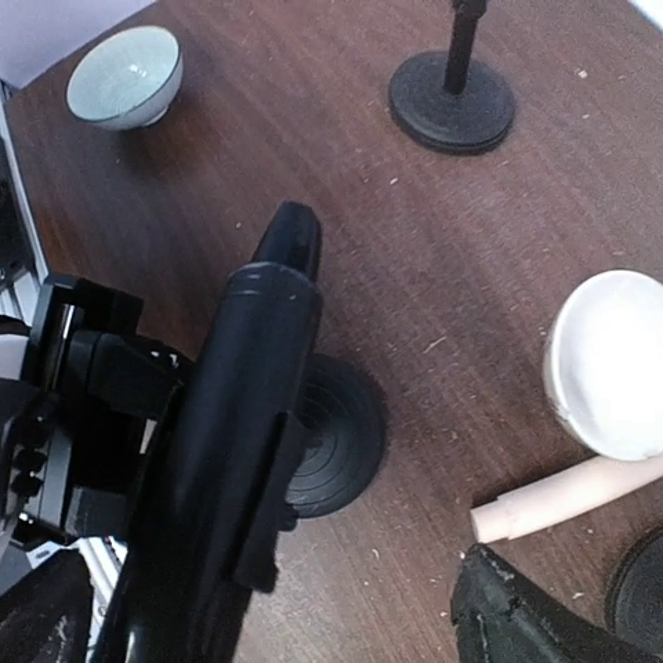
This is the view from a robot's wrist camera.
From where the fingers are now, what move reaches the black microphone at <245, 401>? Give all three directions.
left: 0.7 cm, up: 2.3 cm, forward: 3.8 cm
What side-to-side motion aligns the claw with the cream microphone at <582, 492>?
right: 20.2 cm
How far should the end effector advance along its axis to be level with the white bowl at <623, 362>?
~16.6 cm
To center the gripper on the white bowl at <623, 362>, go left or right?
right
